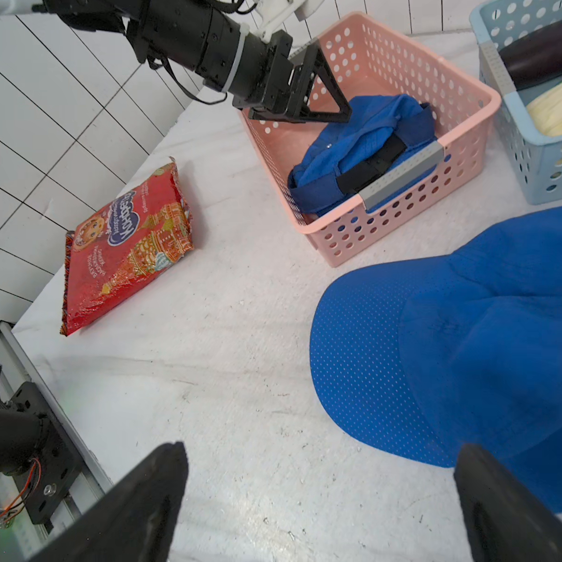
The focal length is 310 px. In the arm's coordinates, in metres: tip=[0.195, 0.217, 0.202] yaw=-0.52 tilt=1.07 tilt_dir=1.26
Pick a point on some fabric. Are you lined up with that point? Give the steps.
Fabric: at (383, 115)
Where the gripper would land if lowered vertically: (407, 483)
Error right in the image ≈ 0.030 m (as if seen from straight overhead; perspective puts the point's pixel left of the landing spot)
Error up in the image ≈ 0.325 m
Image right, in the arm's axes = (cos(yaw), sin(yaw)) = (cos(-0.52), sin(-0.52)) = (0.868, -0.497)
Image up, in the arm's axes = (-sin(yaw), cos(yaw)) = (0.497, 0.868)
Move = error right · image right + error up · image up = 0.030 · (0.868, -0.497) + 0.325 · (0.497, 0.868) = (0.188, 0.267) m
New position = tip + move = (0.195, 0.217) + (0.188, 0.267) = (0.383, 0.484) m
Distance to move = √(0.188² + 0.267²) = 0.327 m
Lined up (within 0.02 m)? 0.327 ≥ 0.02, so no
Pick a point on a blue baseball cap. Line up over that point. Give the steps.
Blue baseball cap: at (524, 346)
Where the gripper would land if lowered vertically: (407, 483)
Error right in the image ≈ 0.086 m
Error up in the image ≈ 0.059 m
Image right, in the arm's axes = (cos(yaw), sin(yaw)) = (cos(-0.52), sin(-0.52)) = (0.868, -0.497)
Image up, in the arm's axes = (-sin(yaw), cos(yaw)) = (0.497, 0.868)
Move = error right · image right + error up · image up = 0.086 · (0.868, -0.497) + 0.059 · (0.497, 0.868) = (0.104, 0.008) m
New position = tip + move = (0.195, 0.217) + (0.104, 0.008) = (0.299, 0.225) m
Distance to move = √(0.104² + 0.008²) = 0.104 m
Lined up already (within 0.02 m)? 0.104 ≥ 0.02, so no
